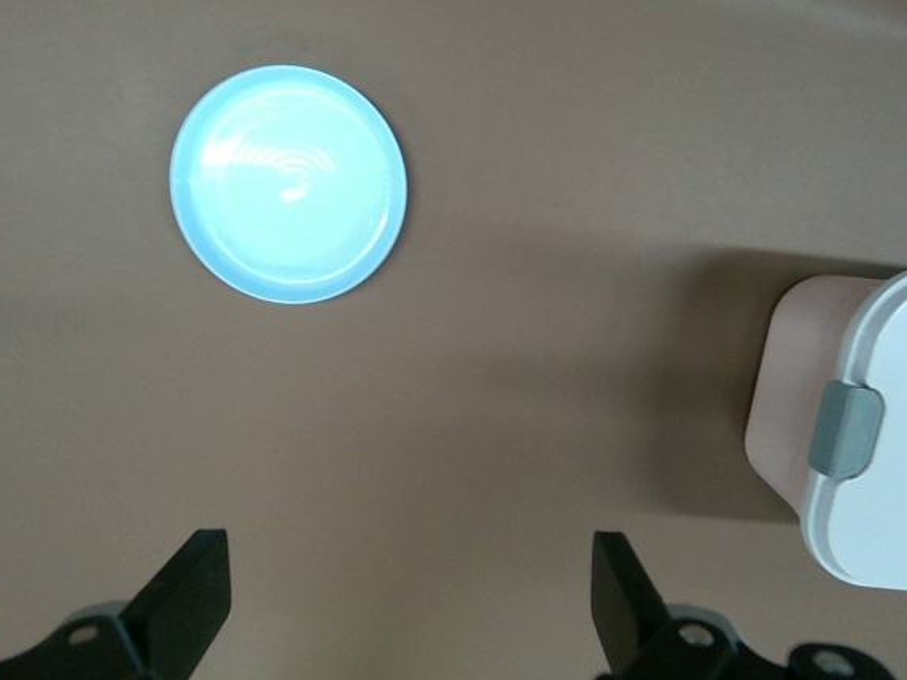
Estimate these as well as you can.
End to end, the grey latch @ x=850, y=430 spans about 6.9 cm.
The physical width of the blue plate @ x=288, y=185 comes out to 18.7 cm.
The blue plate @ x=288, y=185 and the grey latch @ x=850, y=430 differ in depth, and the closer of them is the grey latch.
